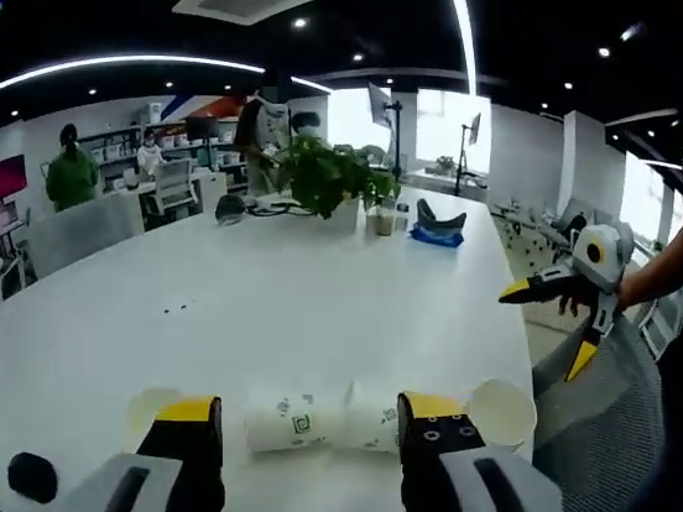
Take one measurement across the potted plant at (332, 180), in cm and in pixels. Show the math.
Real size ≈ 32.8 cm
Edges: (281, 160), (381, 199)
Apparent size = √((381 - 281)² + (199 - 160)²) = 107 px
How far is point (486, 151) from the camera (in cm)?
364.1
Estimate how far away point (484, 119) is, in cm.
346.4
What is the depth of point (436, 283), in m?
0.528
